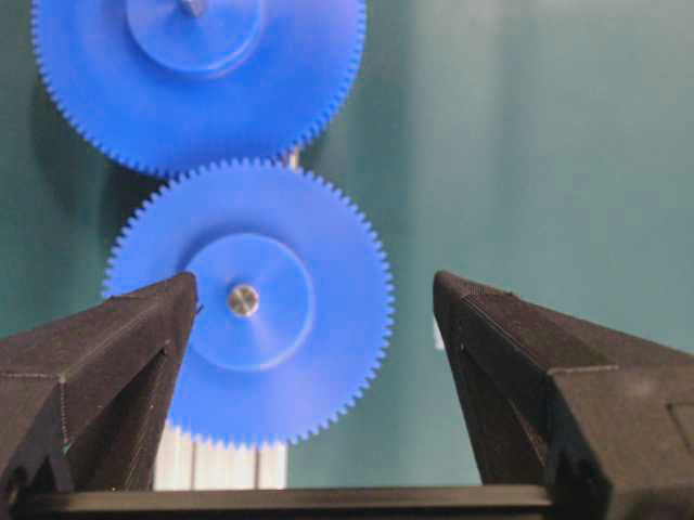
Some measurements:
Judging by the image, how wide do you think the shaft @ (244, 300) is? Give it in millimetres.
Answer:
11 millimetres
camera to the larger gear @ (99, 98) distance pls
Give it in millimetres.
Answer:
310 millimetres
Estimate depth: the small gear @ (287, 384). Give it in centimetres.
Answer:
28.3 centimetres
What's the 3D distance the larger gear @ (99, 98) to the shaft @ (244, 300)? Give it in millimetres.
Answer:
119 millimetres
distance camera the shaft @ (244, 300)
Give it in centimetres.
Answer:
27.3 centimetres
